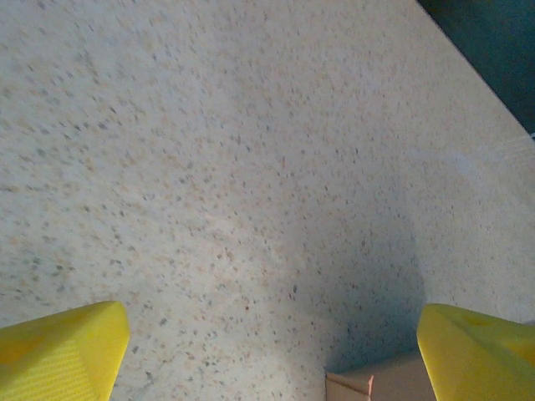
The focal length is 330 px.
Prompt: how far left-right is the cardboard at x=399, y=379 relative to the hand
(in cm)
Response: 9.0 cm right, more or less.

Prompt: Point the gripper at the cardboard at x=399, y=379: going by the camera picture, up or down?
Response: Down, as the camera sees it.

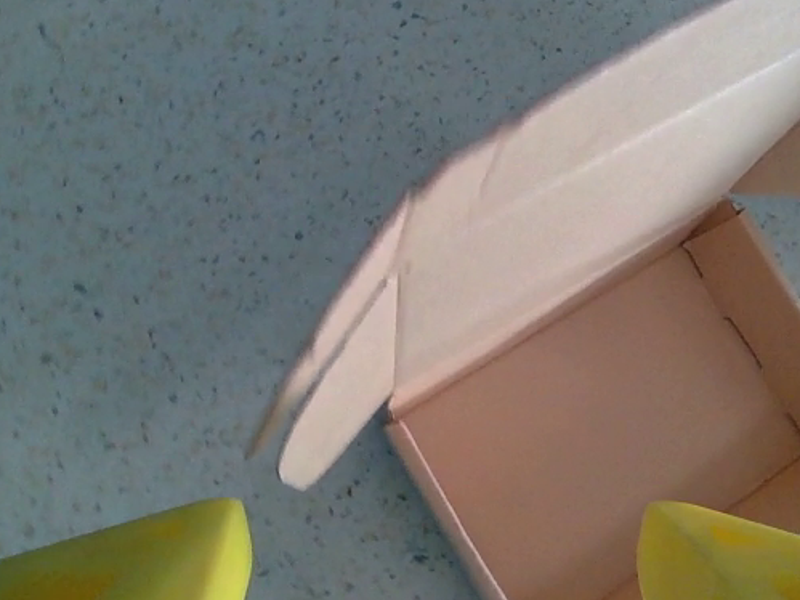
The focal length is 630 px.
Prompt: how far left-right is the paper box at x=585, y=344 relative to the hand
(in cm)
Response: 5.6 cm right, more or less.

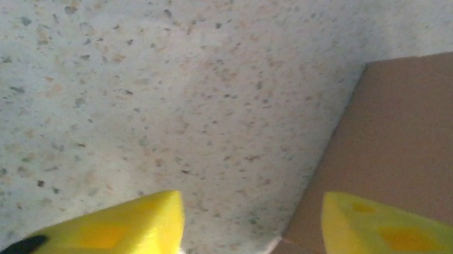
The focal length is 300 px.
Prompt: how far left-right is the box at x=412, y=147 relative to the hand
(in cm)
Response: 8.7 cm right, more or less.

